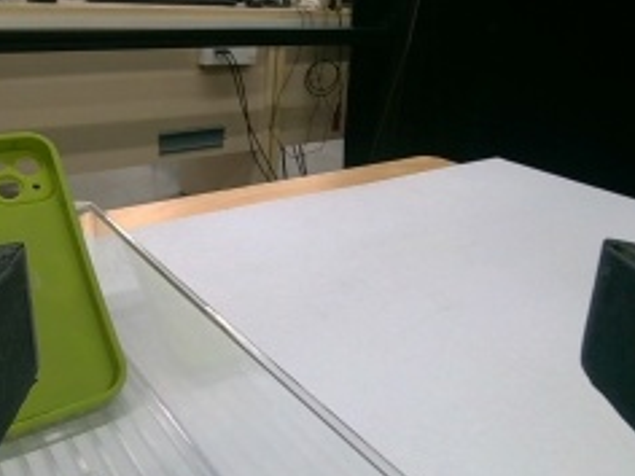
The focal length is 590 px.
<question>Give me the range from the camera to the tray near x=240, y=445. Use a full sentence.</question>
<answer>The distance from the camera to the tray near x=240, y=445 comes out to 0.26m.</answer>
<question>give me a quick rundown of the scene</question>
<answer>A clear plastic container with a green phone case in it sits at the left of a white-covered table with a light wood edge. Behind the table there are hanging cables against a beige background, and a black area at the upper right. Dark gripper fingers show at both sides of the frame.</answer>
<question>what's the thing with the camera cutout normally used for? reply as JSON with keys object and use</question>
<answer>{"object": "phone case", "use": "protecting a phone from scratches and drops"}</answer>
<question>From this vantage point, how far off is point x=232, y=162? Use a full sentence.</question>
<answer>The distance from the camera to point x=232, y=162 is 1.78m.</answer>
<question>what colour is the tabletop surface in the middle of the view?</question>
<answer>The tabletop surface is white.</answer>
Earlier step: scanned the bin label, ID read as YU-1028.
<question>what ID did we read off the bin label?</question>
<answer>The bin label ID was YU-1028.</answer>
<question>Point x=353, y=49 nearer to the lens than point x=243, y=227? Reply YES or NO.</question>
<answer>NO</answer>
